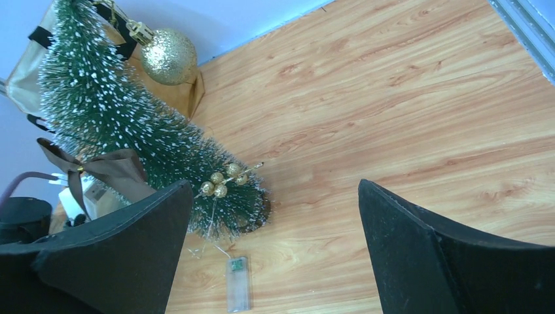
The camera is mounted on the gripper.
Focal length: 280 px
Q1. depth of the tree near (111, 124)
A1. 18.6 cm.

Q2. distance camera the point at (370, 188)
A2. 12.8 cm.

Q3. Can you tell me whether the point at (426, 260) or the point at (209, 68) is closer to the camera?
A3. The point at (426, 260).

